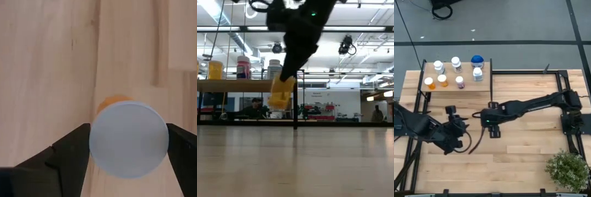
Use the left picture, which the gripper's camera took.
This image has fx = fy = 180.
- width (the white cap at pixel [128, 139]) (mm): 44
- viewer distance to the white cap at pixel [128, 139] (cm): 9.7
